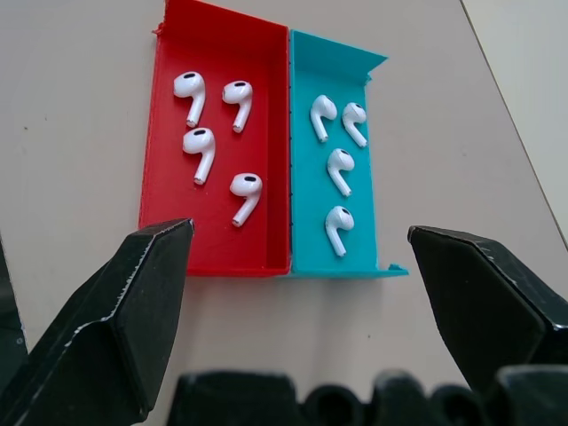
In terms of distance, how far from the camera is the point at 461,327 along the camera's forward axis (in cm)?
8.1

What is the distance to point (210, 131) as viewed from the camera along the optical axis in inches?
7.44

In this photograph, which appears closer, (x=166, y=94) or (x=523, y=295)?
(x=523, y=295)

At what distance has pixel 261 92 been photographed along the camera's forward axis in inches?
8.66

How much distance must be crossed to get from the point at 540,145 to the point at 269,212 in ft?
0.915

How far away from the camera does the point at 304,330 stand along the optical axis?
0.639 feet

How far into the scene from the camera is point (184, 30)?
202 mm

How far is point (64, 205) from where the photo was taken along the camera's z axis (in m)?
0.169

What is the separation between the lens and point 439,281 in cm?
8.9

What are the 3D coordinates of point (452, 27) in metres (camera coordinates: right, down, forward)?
(0.158, -0.169, 0.318)

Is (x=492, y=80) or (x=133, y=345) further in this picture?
(x=492, y=80)

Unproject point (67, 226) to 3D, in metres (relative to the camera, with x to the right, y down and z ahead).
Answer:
(-0.102, 0.007, 0.167)

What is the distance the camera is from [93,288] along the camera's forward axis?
0.061m

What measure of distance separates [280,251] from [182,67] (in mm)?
123

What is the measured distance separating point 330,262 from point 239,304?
0.058 metres

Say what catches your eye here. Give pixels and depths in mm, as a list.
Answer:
- red-and-teal tray (265, 257): 193 mm

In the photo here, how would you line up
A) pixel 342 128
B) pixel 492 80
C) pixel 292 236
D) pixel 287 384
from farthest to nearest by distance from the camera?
pixel 492 80 → pixel 342 128 → pixel 292 236 → pixel 287 384

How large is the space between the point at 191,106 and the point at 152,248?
0.488ft
